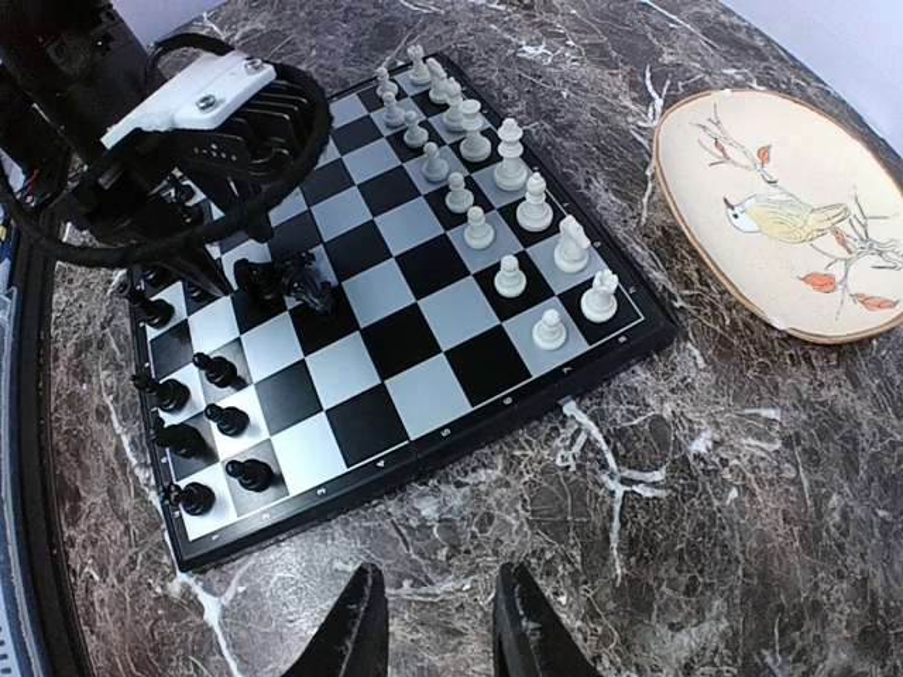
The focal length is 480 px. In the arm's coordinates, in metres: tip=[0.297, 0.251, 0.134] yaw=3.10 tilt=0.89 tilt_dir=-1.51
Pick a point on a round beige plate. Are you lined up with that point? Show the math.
Round beige plate: pixel (788, 208)
Where the gripper would land if lowered vertically: (476, 566)
Offset right in the image ≈ 0.208 m
Offset up in the image ≈ 0.184 m
Image right, in the arm's axes = (cos(yaw), sin(yaw)) = (cos(3.10), sin(3.10)) = (-0.999, 0.042)
Image up, in the arm's axes = (-sin(yaw), cos(yaw)) = (-0.042, -0.999)
Move = offset right · image right + offset up · image up = 0.208 · (-0.999, 0.042) + 0.184 · (-0.042, -0.999) = (-0.216, -0.175) m
New position = tip + move = (0.297, 0.251) + (-0.216, -0.175) = (0.081, 0.076) m
Distance to move = √((-0.216)² + (-0.175)²) = 0.278 m
Lined up (within 0.02 m)? 0.278 ≥ 0.02, so no
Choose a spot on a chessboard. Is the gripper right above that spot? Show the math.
Chessboard: pixel (361, 398)
Where the gripper would land if lowered vertically: (476, 566)
Offset right in the image ≈ -0.051 m
Offset up in the image ≈ 0.079 m
Image right, in the arm's axes = (cos(yaw), sin(yaw)) = (cos(3.10), sin(3.10)) = (-0.999, 0.042)
Image up, in the arm's axes = (-sin(yaw), cos(yaw)) = (-0.042, -0.999)
Move = offset right · image right + offset up · image up = -0.051 · (-0.999, 0.042) + 0.079 · (-0.042, -0.999) = (0.048, -0.081) m
New position = tip + move = (0.297, 0.251) + (0.048, -0.081) = (0.345, 0.170) m
Distance to move = √(0.048² + (-0.081)²) = 0.094 m
Lined up (within 0.02 m)? 0.094 ≥ 0.02, so no
